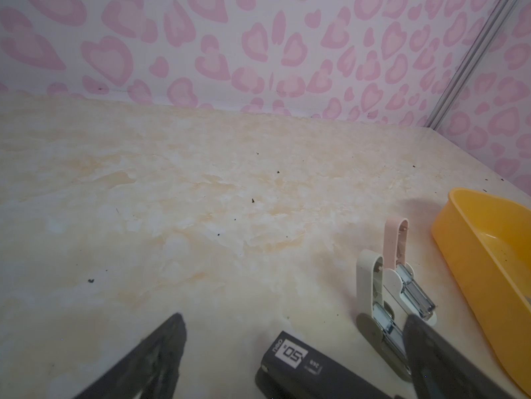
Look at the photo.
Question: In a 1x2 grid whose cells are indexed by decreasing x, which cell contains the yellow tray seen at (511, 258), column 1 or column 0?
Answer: column 0

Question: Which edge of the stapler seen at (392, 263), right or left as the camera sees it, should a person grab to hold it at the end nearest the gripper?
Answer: left

